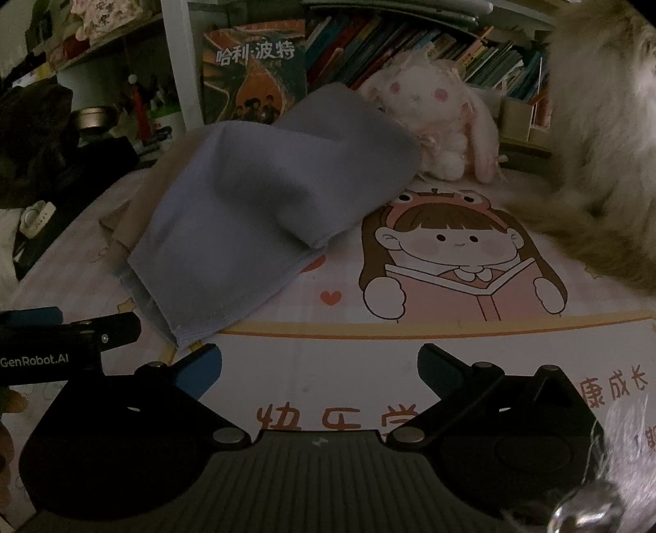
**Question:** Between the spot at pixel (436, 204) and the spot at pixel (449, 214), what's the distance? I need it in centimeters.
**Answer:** 2.4 cm

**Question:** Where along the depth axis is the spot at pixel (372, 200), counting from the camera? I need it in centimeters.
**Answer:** 30.2 cm

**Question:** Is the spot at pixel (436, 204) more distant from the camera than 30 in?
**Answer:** no

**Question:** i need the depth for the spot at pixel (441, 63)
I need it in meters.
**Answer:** 0.304 m

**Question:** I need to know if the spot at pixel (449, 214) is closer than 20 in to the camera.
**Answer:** yes

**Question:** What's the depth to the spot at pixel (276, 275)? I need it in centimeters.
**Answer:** 25.3 cm

